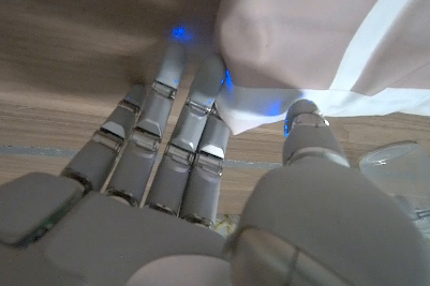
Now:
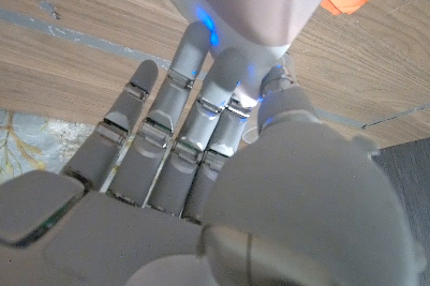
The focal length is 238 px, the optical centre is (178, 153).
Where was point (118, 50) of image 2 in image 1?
[240, 165]
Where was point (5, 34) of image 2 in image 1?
hidden
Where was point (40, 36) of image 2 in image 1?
hidden
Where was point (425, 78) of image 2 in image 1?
out of view
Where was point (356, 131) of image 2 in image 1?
out of view
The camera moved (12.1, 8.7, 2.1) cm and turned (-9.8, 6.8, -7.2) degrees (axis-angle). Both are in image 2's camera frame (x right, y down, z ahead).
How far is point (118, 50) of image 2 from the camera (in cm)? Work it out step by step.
In image 1: (240, 165)
Lens distortion: small, but non-square pixels can throw off triangulation
Depth by eye ≈ 29.9 cm
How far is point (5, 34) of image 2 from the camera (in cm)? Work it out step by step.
In image 1: hidden, so can't triangulate
Depth by eye ≈ 27.5 cm
